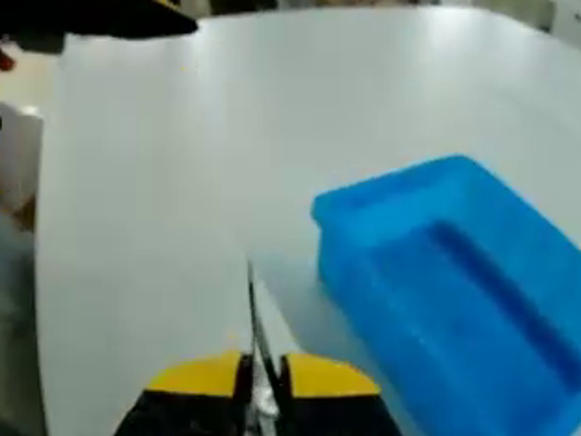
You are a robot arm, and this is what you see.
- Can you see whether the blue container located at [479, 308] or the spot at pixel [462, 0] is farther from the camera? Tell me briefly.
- Probably the spot at pixel [462, 0].
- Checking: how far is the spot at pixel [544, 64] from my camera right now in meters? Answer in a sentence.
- The depth is 0.618 m.
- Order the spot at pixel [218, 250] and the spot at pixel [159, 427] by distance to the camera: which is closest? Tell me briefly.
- The spot at pixel [159, 427], it seems.
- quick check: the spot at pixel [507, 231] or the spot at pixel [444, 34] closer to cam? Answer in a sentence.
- The spot at pixel [507, 231] is the nearer one.
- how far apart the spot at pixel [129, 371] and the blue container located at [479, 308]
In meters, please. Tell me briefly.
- Around 0.201 m.
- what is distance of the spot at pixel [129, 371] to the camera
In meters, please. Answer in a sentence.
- It's about 0.184 m away.
